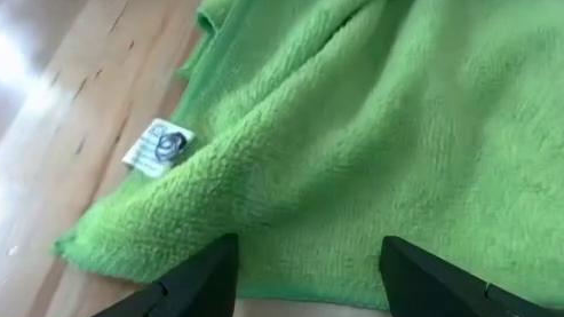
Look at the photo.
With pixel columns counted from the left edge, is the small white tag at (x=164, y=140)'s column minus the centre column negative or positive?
negative
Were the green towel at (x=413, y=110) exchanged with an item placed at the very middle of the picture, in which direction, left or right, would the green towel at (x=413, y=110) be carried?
left
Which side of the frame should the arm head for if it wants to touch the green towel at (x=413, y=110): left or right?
right
